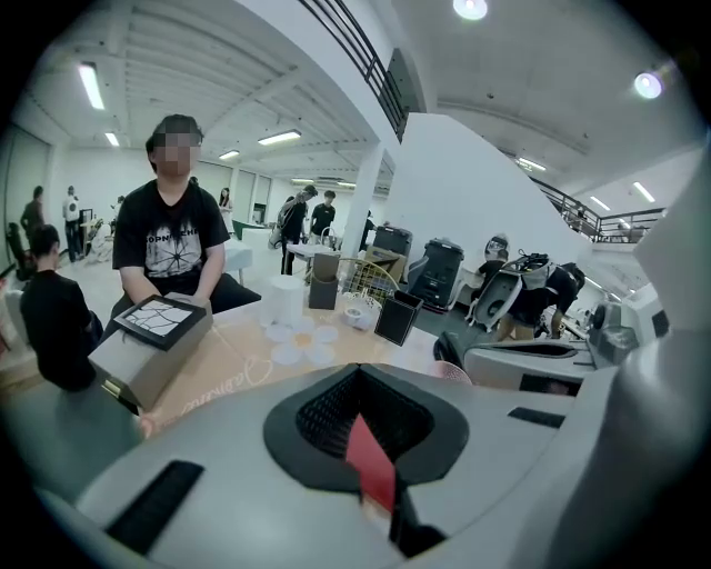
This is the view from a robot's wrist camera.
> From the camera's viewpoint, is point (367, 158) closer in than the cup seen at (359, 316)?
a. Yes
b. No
b
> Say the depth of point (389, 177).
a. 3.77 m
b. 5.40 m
a
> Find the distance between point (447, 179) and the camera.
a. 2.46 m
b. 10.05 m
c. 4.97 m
a
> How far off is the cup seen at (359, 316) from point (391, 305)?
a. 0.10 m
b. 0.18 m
a
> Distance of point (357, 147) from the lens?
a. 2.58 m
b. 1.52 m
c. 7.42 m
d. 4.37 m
a
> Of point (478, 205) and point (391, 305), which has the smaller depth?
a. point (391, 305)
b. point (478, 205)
a
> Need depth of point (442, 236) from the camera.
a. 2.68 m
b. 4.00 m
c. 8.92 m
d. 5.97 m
a
